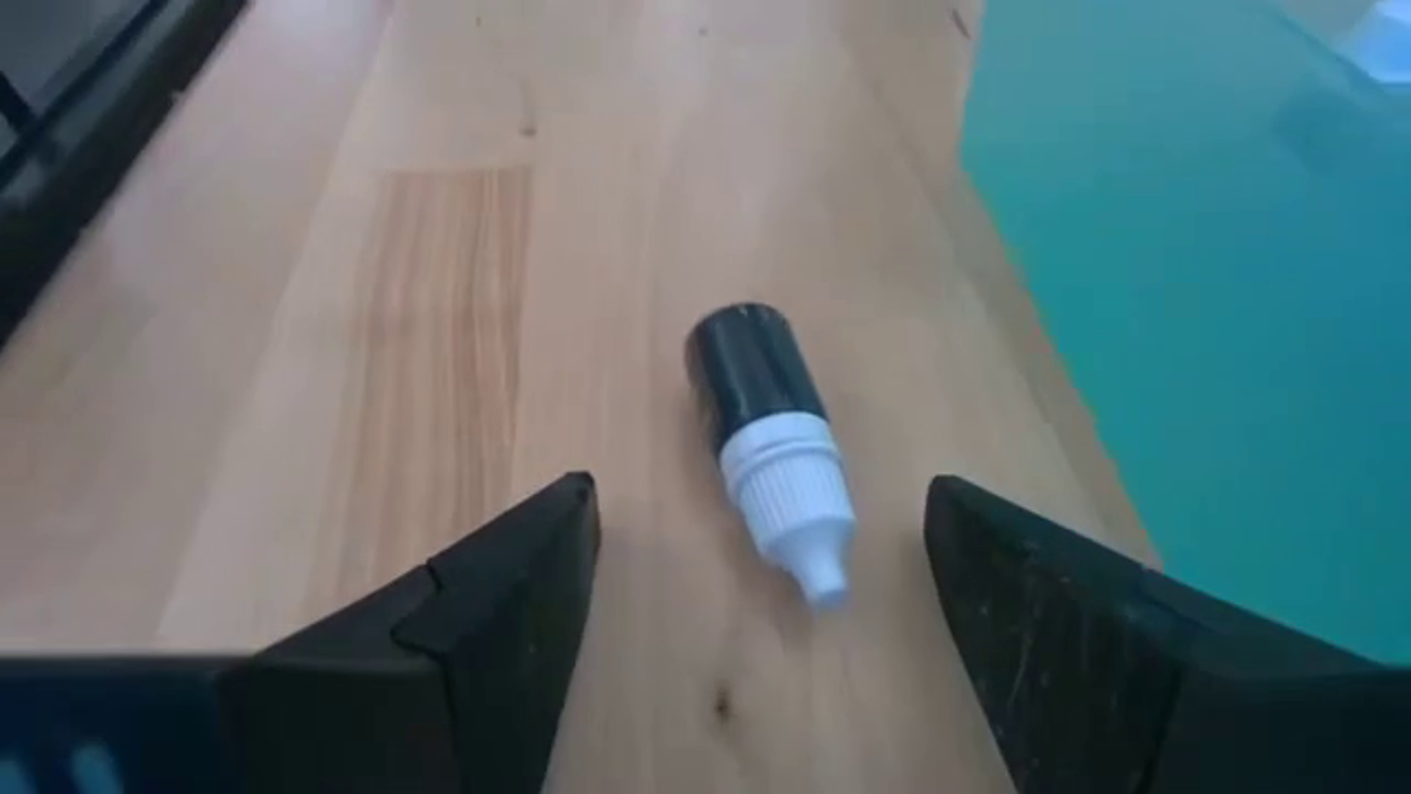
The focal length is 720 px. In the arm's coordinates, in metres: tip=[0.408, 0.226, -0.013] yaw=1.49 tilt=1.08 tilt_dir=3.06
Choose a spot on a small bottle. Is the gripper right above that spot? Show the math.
Small bottle: at (766, 417)
Going straight down, the gripper lands at: (771, 517)
Error right in the image ≈ -0.002 m
Error up in the image ≈ 0.004 m
Image right, in the arm's axes = (cos(yaw), sin(yaw)) = (cos(1.49), sin(1.49)) = (0.081, 0.997)
Image up, in the arm's axes = (-sin(yaw), cos(yaw)) = (-0.997, 0.081)
Move = error right × image right + error up × image up = -0.002 × (0.081, 0.997) + 0.004 × (-0.997, 0.081) = (-0.004, -0.002) m
New position = tip + move = (0.408, 0.226) + (-0.004, -0.002) = (0.404, 0.224) m
Length of the move = √((-0.004)² + (-0.002)²) = 0.004 m
Lined up (within 0.02 m)? 0.004 < 0.02, so yes
